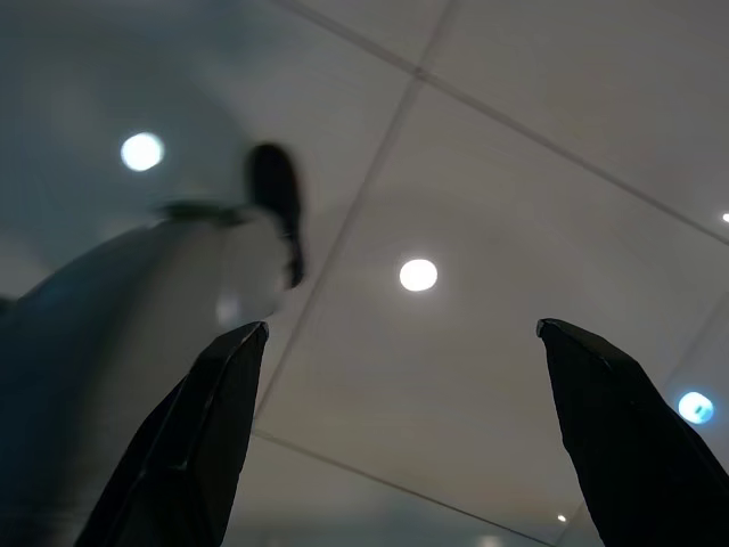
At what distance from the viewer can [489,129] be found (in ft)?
2.13

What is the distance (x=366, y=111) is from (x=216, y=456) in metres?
0.59

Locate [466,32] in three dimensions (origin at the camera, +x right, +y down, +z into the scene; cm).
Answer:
(13.5, -31.1, 61.3)

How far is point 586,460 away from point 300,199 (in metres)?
0.58

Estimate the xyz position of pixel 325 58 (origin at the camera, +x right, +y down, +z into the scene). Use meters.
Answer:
(-0.052, -0.271, 0.602)

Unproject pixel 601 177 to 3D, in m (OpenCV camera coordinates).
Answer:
(0.350, -0.132, 0.682)

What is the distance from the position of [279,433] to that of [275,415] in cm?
3.3

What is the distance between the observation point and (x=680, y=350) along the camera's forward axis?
762mm

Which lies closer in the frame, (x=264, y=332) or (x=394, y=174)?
(x=264, y=332)

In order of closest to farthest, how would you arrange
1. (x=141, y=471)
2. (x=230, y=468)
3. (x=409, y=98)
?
(x=141, y=471) → (x=230, y=468) → (x=409, y=98)

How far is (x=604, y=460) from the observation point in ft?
0.28

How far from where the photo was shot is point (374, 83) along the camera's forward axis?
61.4 centimetres

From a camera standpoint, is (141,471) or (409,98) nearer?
(141,471)

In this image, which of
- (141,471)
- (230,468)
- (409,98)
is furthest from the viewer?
(409,98)

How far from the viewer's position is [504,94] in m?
0.64

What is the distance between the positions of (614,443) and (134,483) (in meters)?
0.08

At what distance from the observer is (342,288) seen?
0.68 metres

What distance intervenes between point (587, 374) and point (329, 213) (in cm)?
57.2

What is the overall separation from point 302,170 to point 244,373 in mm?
562

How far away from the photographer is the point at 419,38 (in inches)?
23.94

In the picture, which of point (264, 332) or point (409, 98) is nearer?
point (264, 332)

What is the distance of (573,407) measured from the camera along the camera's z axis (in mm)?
96

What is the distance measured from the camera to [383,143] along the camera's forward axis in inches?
24.96
